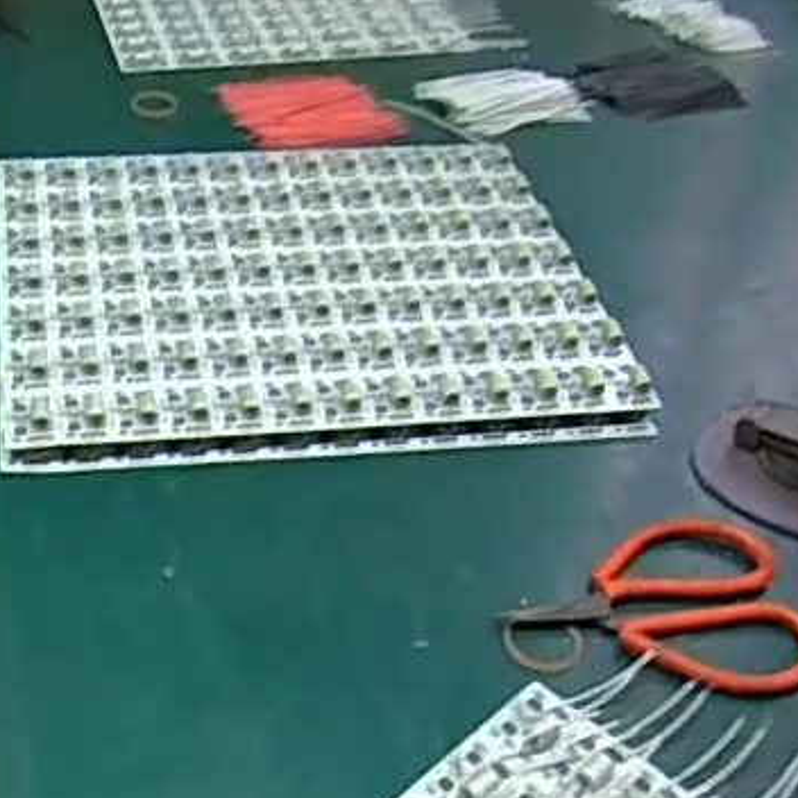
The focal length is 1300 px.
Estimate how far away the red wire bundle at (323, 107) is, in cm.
80.3
